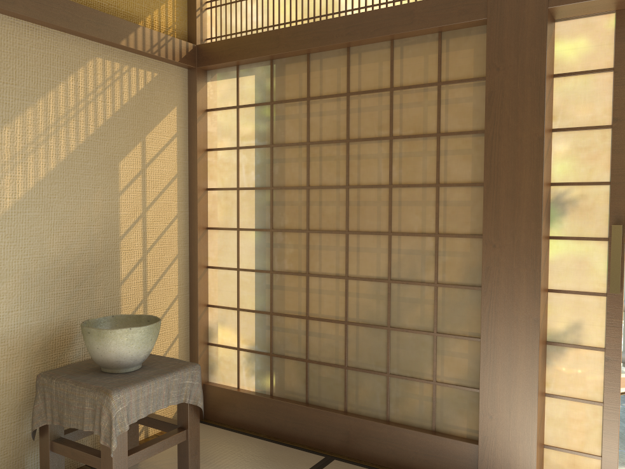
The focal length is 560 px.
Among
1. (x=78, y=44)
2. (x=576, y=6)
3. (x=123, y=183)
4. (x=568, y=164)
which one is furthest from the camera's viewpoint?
(x=123, y=183)

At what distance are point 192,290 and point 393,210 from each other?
1.43m

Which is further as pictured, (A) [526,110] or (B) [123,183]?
(B) [123,183]

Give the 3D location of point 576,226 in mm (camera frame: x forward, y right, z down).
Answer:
(2582, 1212, -36)

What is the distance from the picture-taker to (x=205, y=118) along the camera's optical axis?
358 cm

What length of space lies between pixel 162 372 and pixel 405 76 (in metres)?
1.88

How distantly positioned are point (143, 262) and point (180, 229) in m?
0.35

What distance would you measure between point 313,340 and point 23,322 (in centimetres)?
149

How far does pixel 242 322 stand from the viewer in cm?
350

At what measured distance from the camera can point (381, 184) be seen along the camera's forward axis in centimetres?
297

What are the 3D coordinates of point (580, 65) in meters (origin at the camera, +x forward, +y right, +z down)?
(2.55, 1.21, -0.77)

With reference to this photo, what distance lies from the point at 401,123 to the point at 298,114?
25.3 inches

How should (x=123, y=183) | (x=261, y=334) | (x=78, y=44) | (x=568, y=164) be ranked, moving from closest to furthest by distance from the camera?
(x=568, y=164) → (x=78, y=44) → (x=123, y=183) → (x=261, y=334)

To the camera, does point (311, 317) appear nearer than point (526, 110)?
No

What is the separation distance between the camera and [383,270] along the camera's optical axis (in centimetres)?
298

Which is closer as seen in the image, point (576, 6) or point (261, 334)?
point (576, 6)

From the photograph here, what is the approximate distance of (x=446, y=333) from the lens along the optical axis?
2.81m

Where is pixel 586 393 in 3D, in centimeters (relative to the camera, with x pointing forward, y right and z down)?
(258, 126, 73)

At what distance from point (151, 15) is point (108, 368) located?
2.01 m

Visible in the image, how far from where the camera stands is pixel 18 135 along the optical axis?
104 inches

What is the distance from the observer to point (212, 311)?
363cm

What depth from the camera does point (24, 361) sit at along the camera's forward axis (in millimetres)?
2687

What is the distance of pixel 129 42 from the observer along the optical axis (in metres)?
3.07
